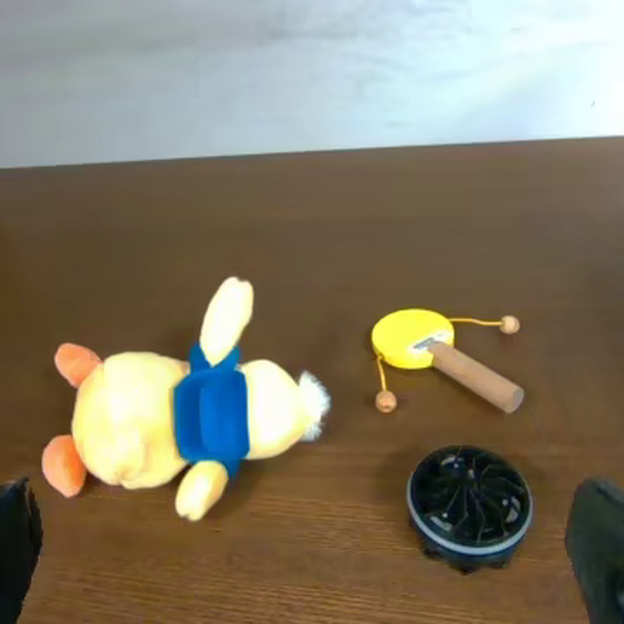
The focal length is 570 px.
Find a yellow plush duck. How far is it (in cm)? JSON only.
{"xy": [207, 413], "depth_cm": 26.1}
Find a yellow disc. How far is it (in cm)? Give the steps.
Position in the image: (406, 328)
Edges: (371, 338), (453, 338)
Size in pixels = 453 - 371 = 82 px
Real size ≈ 4.9 cm
Distance from the camera = focal length · real size / size in pixels = 570 · 4.9 / 82 = 34.1 cm
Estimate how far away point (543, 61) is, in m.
0.532
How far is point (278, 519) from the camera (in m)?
0.269
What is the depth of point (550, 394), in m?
0.309
